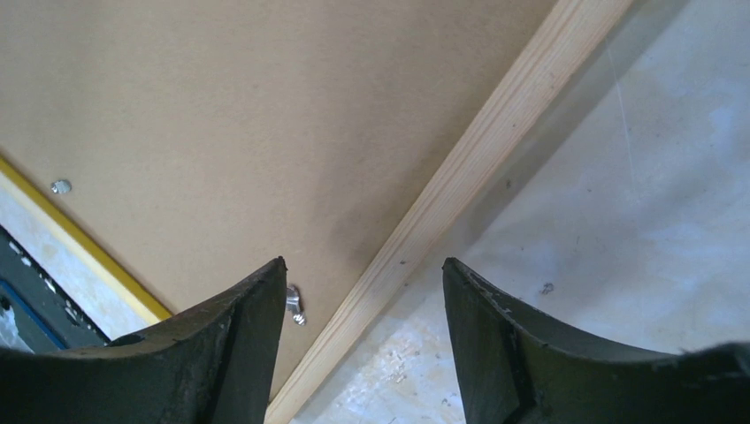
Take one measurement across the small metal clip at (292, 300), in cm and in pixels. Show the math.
Physical size: about 2.0 cm
Edge pixels: (289, 286), (299, 324)
Size in pixels = sqrt((299 - 289)^2 + (324 - 286)^2) = 39 px
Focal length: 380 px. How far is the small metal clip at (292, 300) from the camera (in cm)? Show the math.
Distance from the camera = focal length * physical size / size in pixels = 380 * 2.0 / 39 = 19.5 cm
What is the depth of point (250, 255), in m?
0.201
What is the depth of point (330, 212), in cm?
17.2
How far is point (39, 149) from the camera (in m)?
0.250
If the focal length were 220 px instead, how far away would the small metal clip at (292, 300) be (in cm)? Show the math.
Distance from the camera = focal length * physical size / size in pixels = 220 * 2.0 / 39 = 11.3 cm
